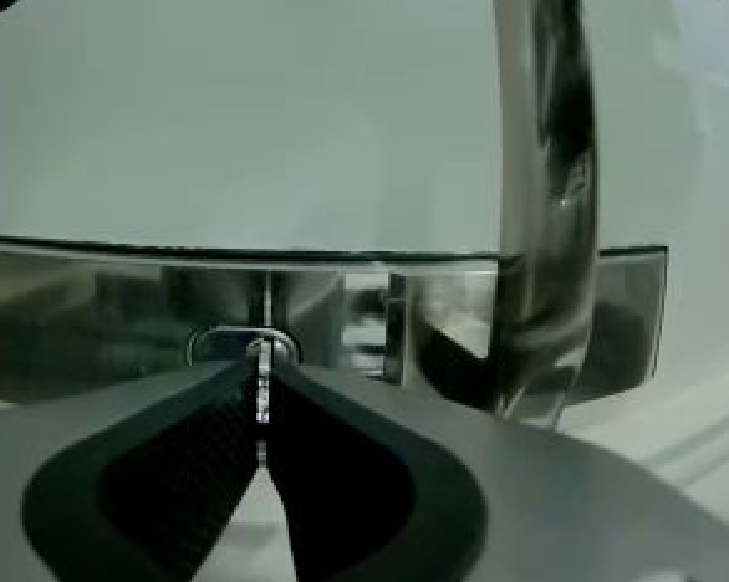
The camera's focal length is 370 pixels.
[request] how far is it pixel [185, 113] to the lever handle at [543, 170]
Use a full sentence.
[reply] The vector from pixel [185, 113] to the lever handle at [543, 170] has a length of 0.124 m.
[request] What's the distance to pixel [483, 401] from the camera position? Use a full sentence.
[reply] From the viewpoint of this photo, pixel [483, 401] is 0.123 m away.
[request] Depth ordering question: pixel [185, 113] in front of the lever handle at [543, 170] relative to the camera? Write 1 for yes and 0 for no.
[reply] 0
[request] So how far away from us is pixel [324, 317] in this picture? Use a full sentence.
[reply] Along the camera's viewing axis, pixel [324, 317] is 0.137 m out.
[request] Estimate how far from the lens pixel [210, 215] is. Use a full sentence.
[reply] Measured from the camera, pixel [210, 215] is 0.132 m away.
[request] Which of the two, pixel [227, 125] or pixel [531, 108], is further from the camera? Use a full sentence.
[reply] Between pixel [531, 108] and pixel [227, 125], the one that lies farther from the camera is pixel [227, 125].
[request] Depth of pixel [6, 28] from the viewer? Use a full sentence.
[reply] Relative to the camera, pixel [6, 28] sits at a depth of 0.090 m.
